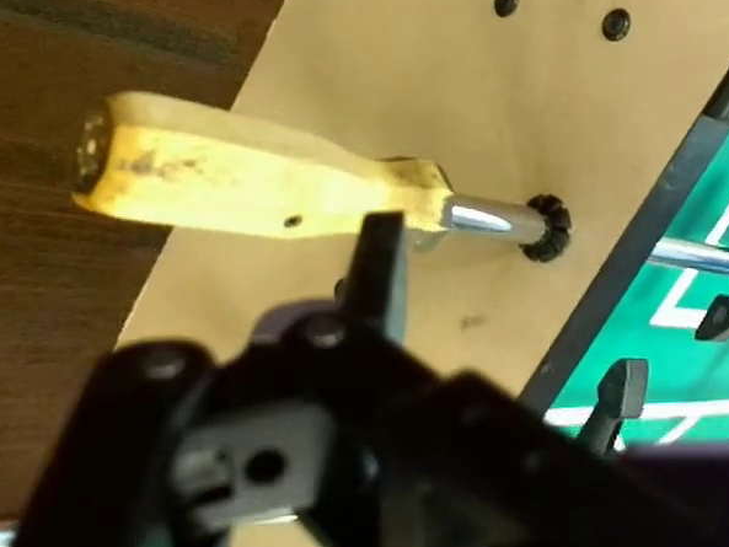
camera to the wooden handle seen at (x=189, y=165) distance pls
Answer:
Looks like 25.5 cm.
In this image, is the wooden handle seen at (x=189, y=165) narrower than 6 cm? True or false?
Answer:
true
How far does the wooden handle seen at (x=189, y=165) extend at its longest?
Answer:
12.4 cm, roughly.
